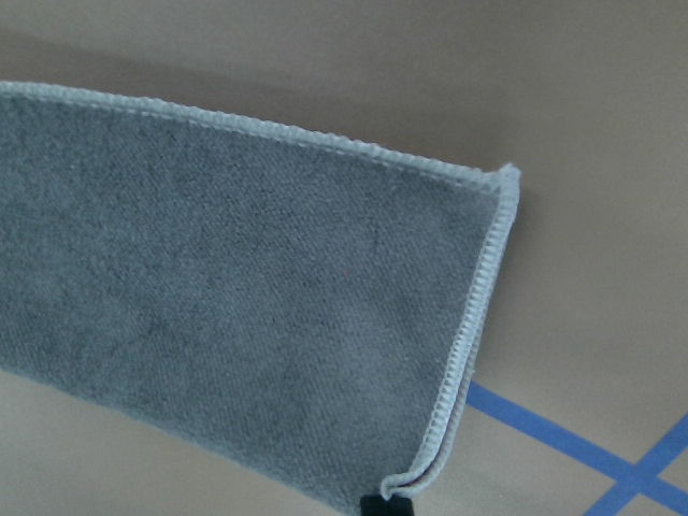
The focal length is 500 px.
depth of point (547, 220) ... 160 mm.
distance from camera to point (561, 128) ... 150 mm.
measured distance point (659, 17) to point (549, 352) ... 108 mm.
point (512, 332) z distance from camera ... 174 mm.
